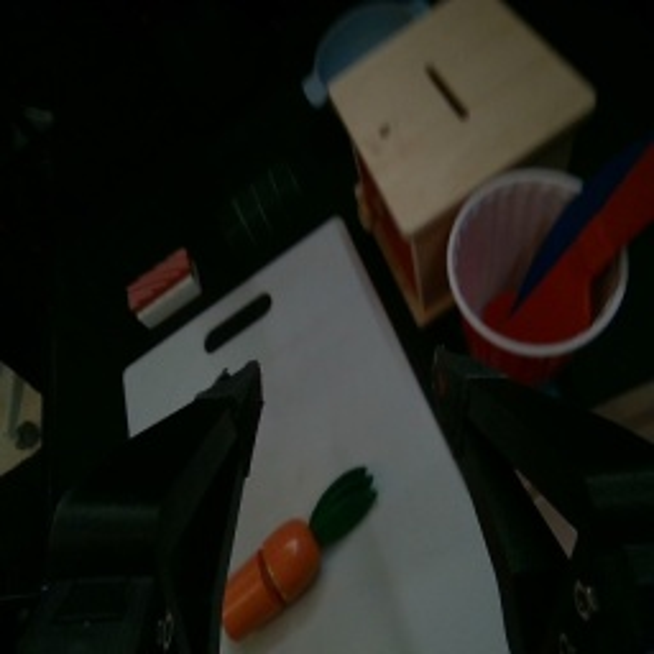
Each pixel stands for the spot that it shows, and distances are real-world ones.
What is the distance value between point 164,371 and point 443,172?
310 millimetres

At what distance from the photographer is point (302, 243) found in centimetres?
43.4

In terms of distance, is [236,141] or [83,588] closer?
[83,588]

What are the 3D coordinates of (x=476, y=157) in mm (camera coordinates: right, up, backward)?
(107, 92, -291)

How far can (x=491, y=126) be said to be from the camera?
0.298 metres

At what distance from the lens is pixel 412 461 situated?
31.6cm

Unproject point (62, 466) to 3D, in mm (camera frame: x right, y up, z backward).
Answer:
(-275, -109, -410)

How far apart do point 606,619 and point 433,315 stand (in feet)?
0.944

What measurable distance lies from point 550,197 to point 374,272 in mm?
168

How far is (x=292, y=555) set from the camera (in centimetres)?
29.1

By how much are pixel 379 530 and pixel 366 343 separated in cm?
12.3

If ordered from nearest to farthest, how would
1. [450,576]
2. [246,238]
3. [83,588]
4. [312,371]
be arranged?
[83,588] → [450,576] → [312,371] → [246,238]

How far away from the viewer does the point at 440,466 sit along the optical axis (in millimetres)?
310

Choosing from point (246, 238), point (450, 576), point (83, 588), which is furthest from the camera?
point (246, 238)

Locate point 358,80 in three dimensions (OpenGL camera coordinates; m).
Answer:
(0.027, 0.164, -0.357)

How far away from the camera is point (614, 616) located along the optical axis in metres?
0.066

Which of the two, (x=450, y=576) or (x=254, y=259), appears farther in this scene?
(x=254, y=259)

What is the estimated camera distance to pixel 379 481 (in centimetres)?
31.7

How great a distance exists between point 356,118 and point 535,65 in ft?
0.465

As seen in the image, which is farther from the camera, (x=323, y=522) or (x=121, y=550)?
(x=323, y=522)

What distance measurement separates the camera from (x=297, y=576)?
0.291 metres

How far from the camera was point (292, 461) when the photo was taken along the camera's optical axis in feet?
1.123
